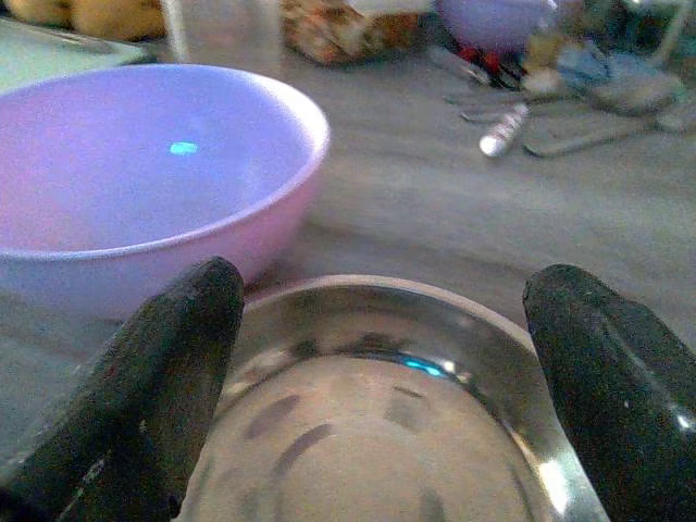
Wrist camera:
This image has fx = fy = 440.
1. Need depth of the spot at (216, 502) from the camera. Answer in a sentence.
Looking through the camera, the spot at (216, 502) is about 123 mm away.
2. Need depth of the spot at (200, 239) from the camera. Answer in a sentence.
Looking through the camera, the spot at (200, 239) is about 116 mm away.
3. Need depth of the spot at (419, 462) from the camera. Answer in a sentence.
Looking through the camera, the spot at (419, 462) is about 130 mm away.
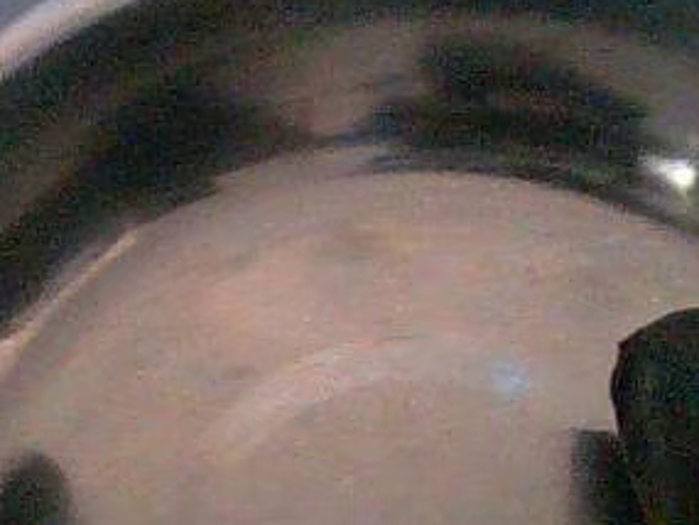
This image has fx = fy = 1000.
4. Need depth of the spot at (413, 180) from the camera. Answer in a sentence.
Looking through the camera, the spot at (413, 180) is about 136 mm away.
5. Need depth of the spot at (163, 109) from the camera. Answer in a sentence.
Looking through the camera, the spot at (163, 109) is about 124 mm away.
6. Need depth of the spot at (1, 175) from the camera. Answer in a sentence.
Looking through the camera, the spot at (1, 175) is about 113 mm away.
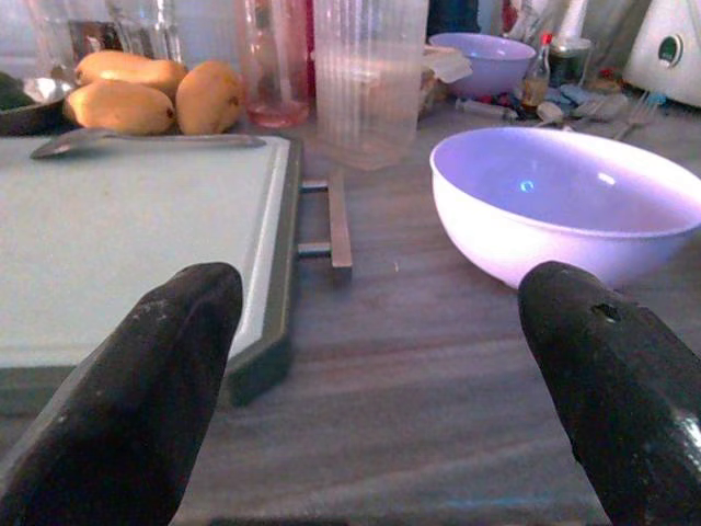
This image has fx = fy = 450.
7. Need depth of the spot at (144, 273) from the camera. Answer in a sentence.
Looking through the camera, the spot at (144, 273) is about 221 mm away.
8. Need depth of the spot at (401, 179) from the camera. Answer in a sentence.
Looking through the camera, the spot at (401, 179) is about 362 mm away.
9. Need depth of the spot at (388, 279) from the camera. Answer in a sentence.
Looking through the camera, the spot at (388, 279) is about 250 mm away.
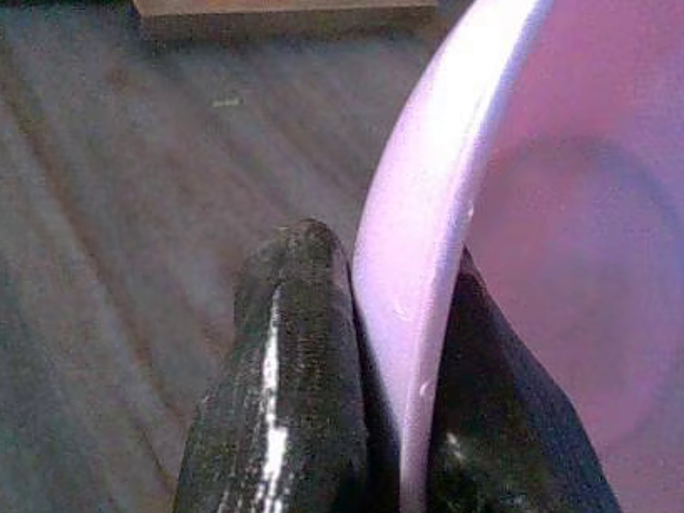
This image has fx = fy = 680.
10. Need depth of the spot at (539, 426) from the camera. Answer in a sentence.
Looking through the camera, the spot at (539, 426) is about 62 mm away.
11. Need depth of the spot at (405, 311) from the camera. Answer in a sentence.
Looking through the camera, the spot at (405, 311) is about 65 mm away.
12. Need depth of the spot at (305, 86) from the camera. Answer in a sentence.
Looking through the camera, the spot at (305, 86) is about 235 mm away.
